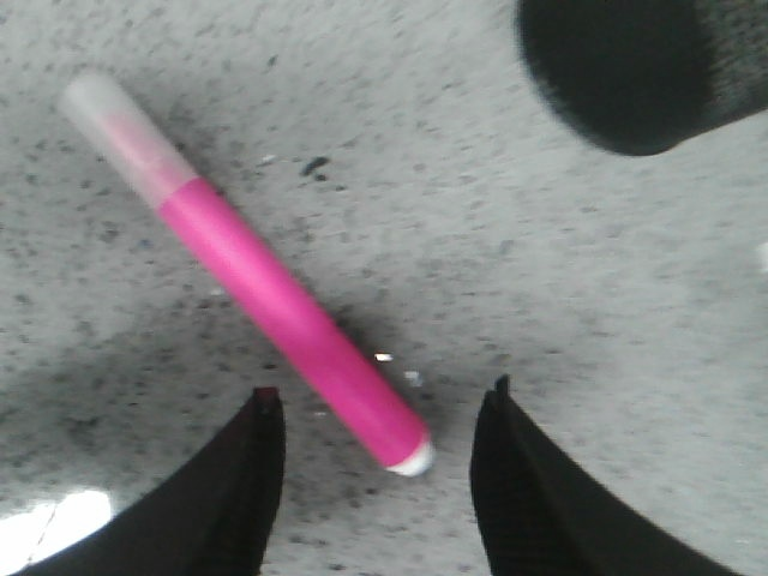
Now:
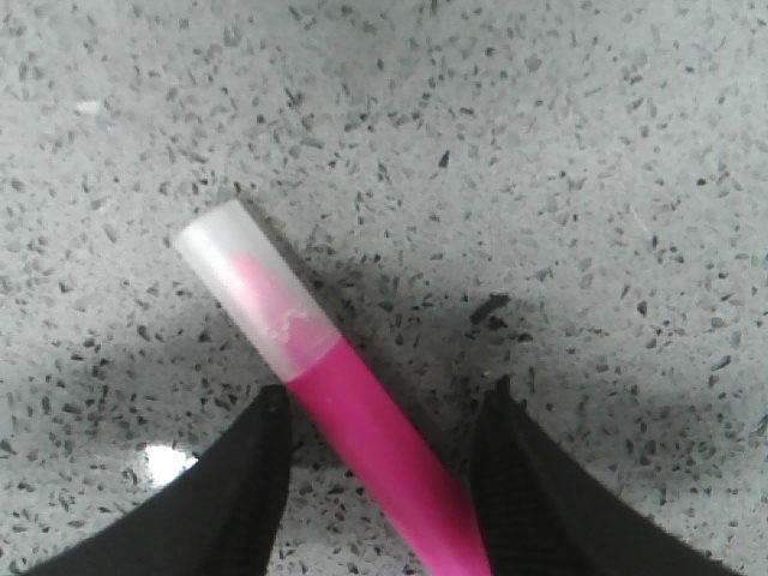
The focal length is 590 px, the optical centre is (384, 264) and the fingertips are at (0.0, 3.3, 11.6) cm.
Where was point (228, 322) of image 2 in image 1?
[106, 170]
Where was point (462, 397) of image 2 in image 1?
[298, 232]
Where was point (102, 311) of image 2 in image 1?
out of view
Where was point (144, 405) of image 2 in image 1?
[34, 239]
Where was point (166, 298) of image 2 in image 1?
[51, 152]
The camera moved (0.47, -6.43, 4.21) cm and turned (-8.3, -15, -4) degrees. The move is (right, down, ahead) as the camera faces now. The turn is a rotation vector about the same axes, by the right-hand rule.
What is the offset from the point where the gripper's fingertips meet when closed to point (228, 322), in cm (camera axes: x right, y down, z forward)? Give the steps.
Match in image 1: (106, 170)
Lens distortion: small
With the camera's turn undone = (106, 170) rotated by (8.3, 15, 4) degrees = (281, 78)
Disparity in y = 78 − 322 = -244 px
Pixels from centre = 78 − 264 = -186 px
Depth = (focal length × move down − pixels from centre × move ahead) ÷ disparity = (590 × (-6.43) − (-186) × 4.21) ÷ (-244) = (-3793.7 − (-783.06)) ÷ (-244) = -3010.64 ÷ (-244) = 12.3 cm
Right of the camera = (x − centre x) × depth ÷ focal length = (228 − 384) × 12.3 ÷ 590 = -3.3 cm
Down from the camera = (y − centre y) × depth ÷ focal length = (322 − 264) × 12.3 ÷ 590 = 1.2 cm
From the fingertips = (right, down, depth) − fingertips = (-3.3, 1.2, 12.3) − (0.0, 3.3, 11.6) = (-3.3, -2.1, 0.7) cm
Between the fingers? maybe
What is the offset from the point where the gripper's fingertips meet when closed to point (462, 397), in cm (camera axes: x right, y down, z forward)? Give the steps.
Match in image 1: (298, 232)
Lens distortion: small
With the camera's turn undone = (298, 232) rotated by (8.3, 15, 4) degrees = (459, 144)
Disparity in y = 144 − 397 = -253 px
Pixels from centre = 144 − 264 = -120 px
Depth = (focal length × move down − pixels from centre × move ahead) ÷ disparity = (590 × (-6.43) − (-120) × 4.21) ÷ (-253) = (-3793.7 − (-505.2)) ÷ (-253) = -3288.5 ÷ (-253) = 13.0 cm
Right of the camera = (x − centre x) × depth ÷ focal length = (462 − 384) × 13.0 ÷ 590 = 1.7 cm
Down from the camera = (y − centre y) × depth ÷ focal length = (397 − 264) × 13.0 ÷ 590 = 2.9 cm
From the fingertips = (right, down, depth) − fingertips = (1.7, 2.9, 13.0) − (0.0, 3.3, 11.6) = (1.7, -0.4, 1.4) cm
Between the fingers? maybe
